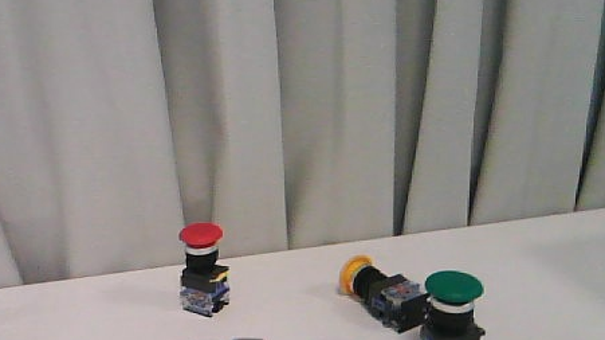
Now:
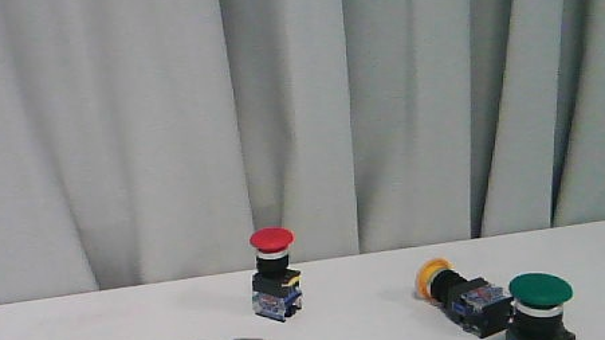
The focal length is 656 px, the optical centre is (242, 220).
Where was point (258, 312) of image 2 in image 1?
[185, 307]
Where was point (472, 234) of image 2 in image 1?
[395, 232]
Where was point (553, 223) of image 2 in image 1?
[469, 222]
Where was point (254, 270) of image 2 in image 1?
[182, 265]
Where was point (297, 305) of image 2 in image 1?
[224, 300]
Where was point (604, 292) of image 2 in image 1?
[513, 288]
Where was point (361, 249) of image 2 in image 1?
[289, 245]
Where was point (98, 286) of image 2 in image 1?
[22, 281]
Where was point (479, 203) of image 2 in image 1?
[402, 201]
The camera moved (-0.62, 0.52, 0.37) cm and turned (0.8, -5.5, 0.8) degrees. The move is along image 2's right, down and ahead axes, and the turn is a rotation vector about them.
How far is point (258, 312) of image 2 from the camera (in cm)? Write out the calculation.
Same point in image 1: (185, 307)
Lens distortion: small
With the camera's turn undone = (185, 307) rotated by (-0.8, 5.5, -0.8) degrees = (249, 316)
Parallax in x = 249 − 258 = -9 px, too small to triangulate
Depth ≈ 58.8 cm
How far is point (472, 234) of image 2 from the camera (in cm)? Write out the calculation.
Same point in image 1: (395, 232)
Lens distortion: small
With the camera's turn undone = (395, 232) rotated by (-0.8, 5.5, -0.8) degrees = (463, 239)
Parallax in x = 463 − 472 = -9 px, too small to triangulate
Depth ≈ 70.3 cm
